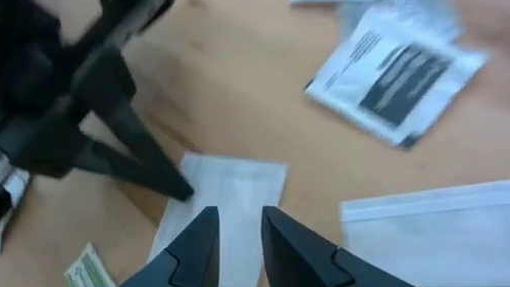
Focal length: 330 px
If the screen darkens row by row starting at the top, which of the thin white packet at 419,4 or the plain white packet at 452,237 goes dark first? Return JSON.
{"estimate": "the thin white packet"}
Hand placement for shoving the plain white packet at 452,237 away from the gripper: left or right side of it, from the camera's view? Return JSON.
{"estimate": "left"}
